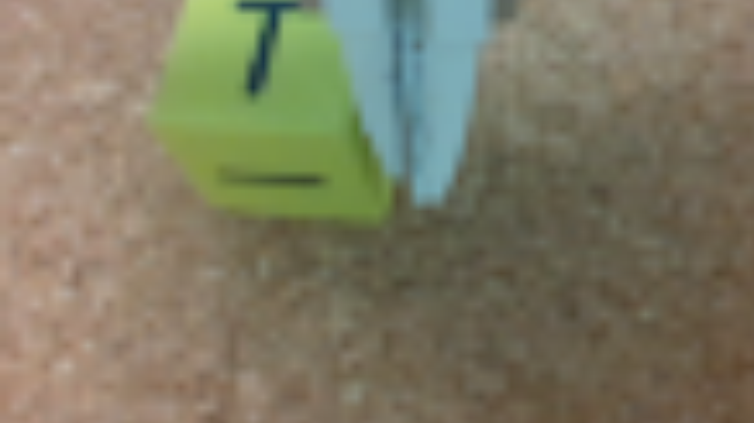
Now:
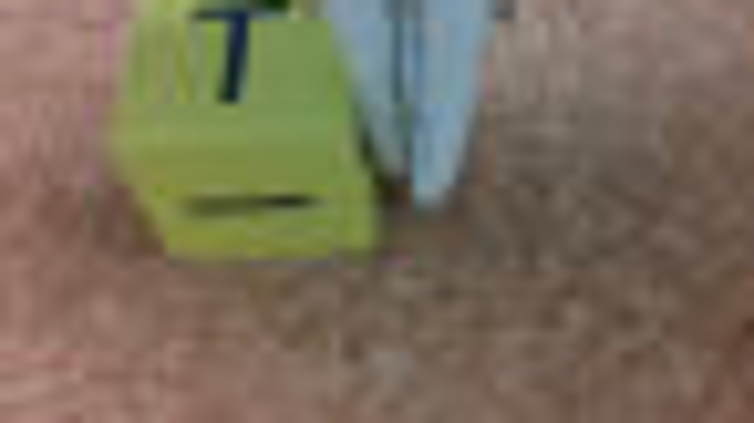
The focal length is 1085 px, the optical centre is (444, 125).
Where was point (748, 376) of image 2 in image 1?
[390, 321]
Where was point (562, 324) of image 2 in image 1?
[253, 265]
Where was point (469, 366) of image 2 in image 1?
[167, 295]
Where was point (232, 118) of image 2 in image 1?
moved
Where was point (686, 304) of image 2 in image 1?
[360, 254]
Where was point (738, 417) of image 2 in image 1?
[371, 356]
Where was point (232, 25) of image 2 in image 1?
moved
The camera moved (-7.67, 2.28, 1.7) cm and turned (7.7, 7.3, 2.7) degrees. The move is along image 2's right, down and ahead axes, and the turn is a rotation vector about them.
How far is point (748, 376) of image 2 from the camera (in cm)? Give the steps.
Match in image 1: (390, 321)
Lens distortion: small
Corrected for the turn = (390, 321) rotated by (-7.7, -7.3, -2.7) degrees = (259, 486)
Disparity in x = 259 - 748 = -489 px
Pixels from centre = 259 - 444 = -185 px
Depth = (focal length * move right - pixels from centre * move ahead) / disparity = (1085 * (-7.67) - (-185) * 1.7) / (-489) = (-8321.95 - (-314.5)) / (-489) = -8007.45 / (-489) = 16.4 cm
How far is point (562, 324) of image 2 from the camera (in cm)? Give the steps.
Match in image 1: (253, 265)
Lens distortion: small
Corrected for the turn = (253, 265) rotated by (-7.7, -7.3, -2.7) degrees = (110, 437)
Disparity in x = 110 - 562 = -452 px
Pixels from centre = 110 - 444 = -334 px
Depth = (focal length * move right - pixels from centre * move ahead) / disparity = (1085 * (-7.67) - (-334) * 1.7) / (-452) = (-8321.95 - (-567.8)) / (-452) = -7754.15 / (-452) = 17.2 cm
